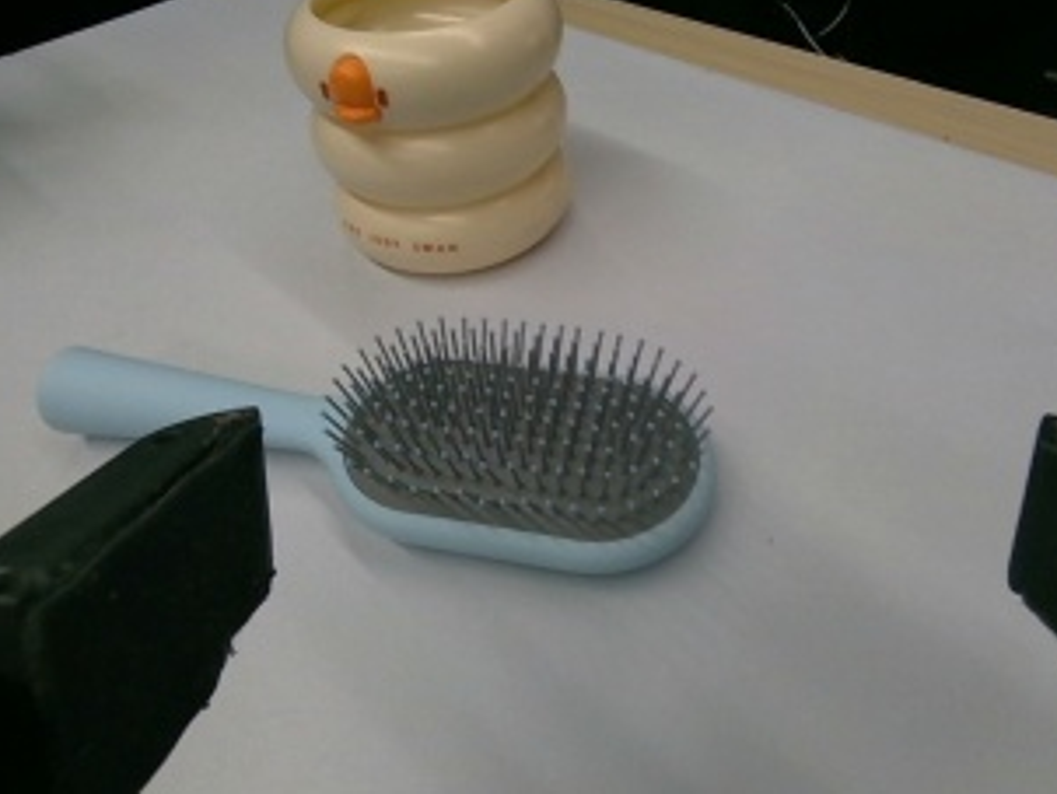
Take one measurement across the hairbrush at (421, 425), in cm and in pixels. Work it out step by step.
Actual span ≈ 22.4 cm
Endpoints: (50, 363), (713, 474)
Span in pixels = √((713 - 50)² + (474 - 363)²) = 672 px
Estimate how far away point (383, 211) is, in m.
0.297
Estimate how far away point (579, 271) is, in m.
0.317
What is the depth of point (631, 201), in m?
0.350
